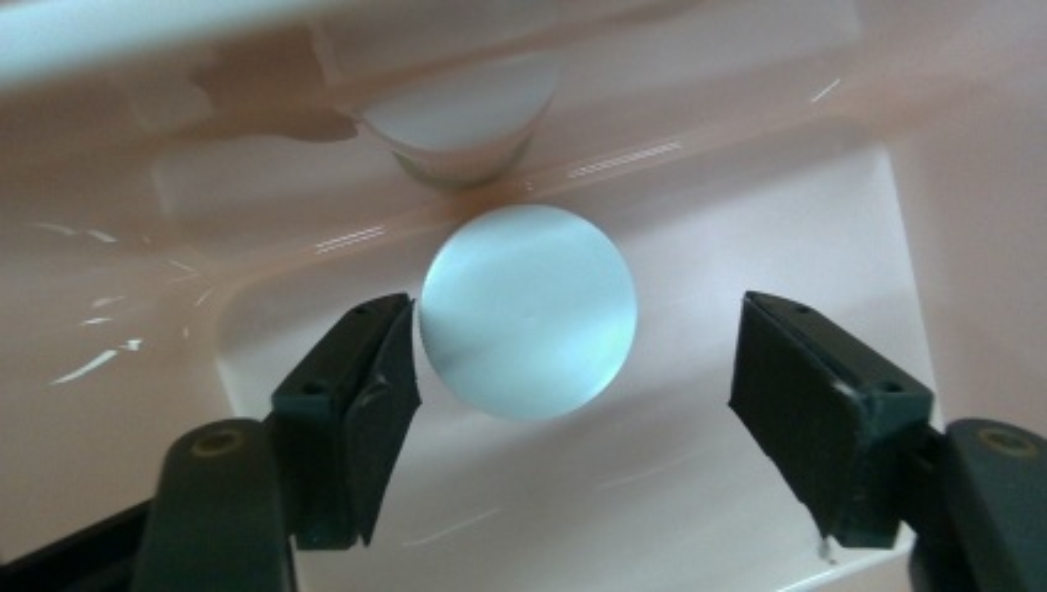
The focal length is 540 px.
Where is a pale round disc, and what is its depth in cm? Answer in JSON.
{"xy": [529, 307], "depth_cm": 8.4}
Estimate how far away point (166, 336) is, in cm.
14.1
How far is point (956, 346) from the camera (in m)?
0.160
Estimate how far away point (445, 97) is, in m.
0.140
